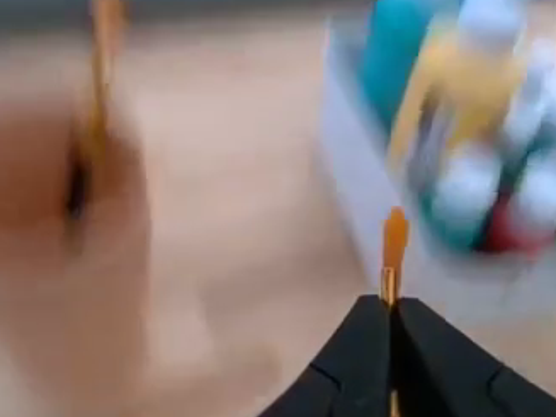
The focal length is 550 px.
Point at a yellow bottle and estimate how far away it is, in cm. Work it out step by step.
Location: (470, 72)
Endpoints: (416, 65), (507, 106)
Span in pixels = sqrt((507 - 416)^2 + (106 - 65)^2) = 100 px
True span: about 4.5 cm
Distance = focal length * true span / span in pixels = 550 * 4.5 / 100 = 24.8 cm
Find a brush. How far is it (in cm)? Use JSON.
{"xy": [89, 140], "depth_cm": 19.8}
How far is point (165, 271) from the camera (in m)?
0.303
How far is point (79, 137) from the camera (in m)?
0.198
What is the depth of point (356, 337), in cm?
8.5
